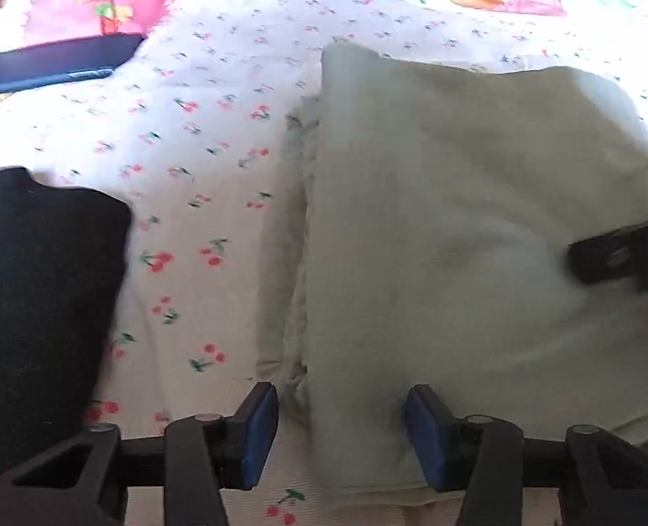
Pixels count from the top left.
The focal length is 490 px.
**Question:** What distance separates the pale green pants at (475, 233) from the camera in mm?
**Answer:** 178 mm

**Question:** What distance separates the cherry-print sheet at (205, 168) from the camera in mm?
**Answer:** 274 mm

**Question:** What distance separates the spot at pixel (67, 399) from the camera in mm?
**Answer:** 164 mm

